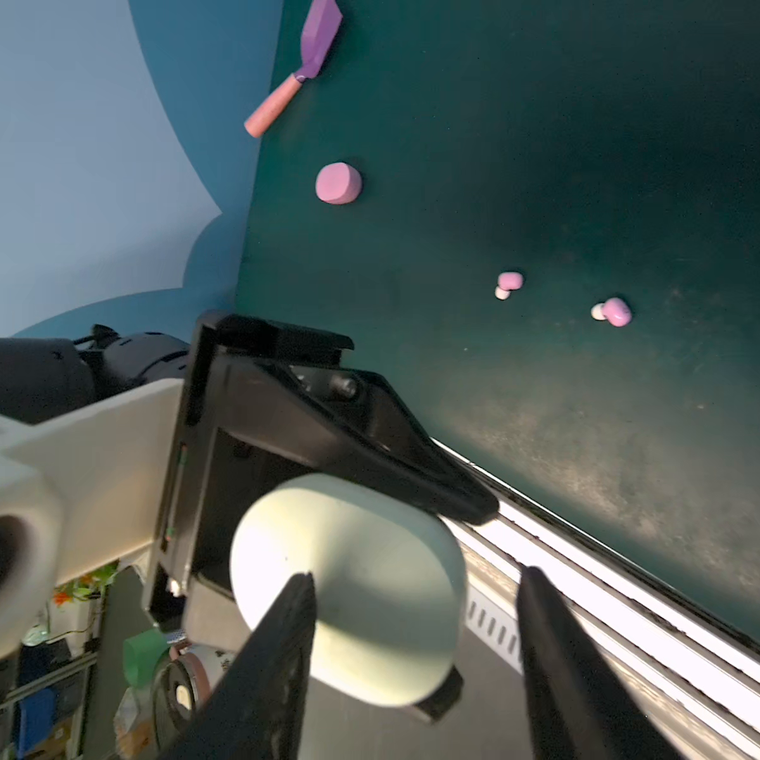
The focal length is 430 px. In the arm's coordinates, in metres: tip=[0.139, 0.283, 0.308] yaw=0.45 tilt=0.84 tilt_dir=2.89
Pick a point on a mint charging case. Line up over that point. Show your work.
Mint charging case: at (370, 559)
Going straight down, the gripper lands at: (398, 590)
Offset right in the image ≈ -0.005 m
Offset up in the image ≈ 0.006 m
Image right, in the arm's axes = (cos(yaw), sin(yaw)) = (cos(0.45), sin(0.45)) = (0.900, 0.435)
Image up, in the arm's axes = (-sin(yaw), cos(yaw)) = (-0.435, 0.900)
Move = offset right × image right + offset up × image up = -0.005 × (0.900, 0.435) + 0.006 × (-0.435, 0.900) = (-0.007, 0.003) m
Goal = tip + move = (0.139, 0.283) + (-0.007, 0.003) = (0.132, 0.286) m
Distance to move = √((-0.007)² + 0.003²) = 0.008 m
Lined up before moving (within 0.02 m)? 0.008 < 0.02, so yes
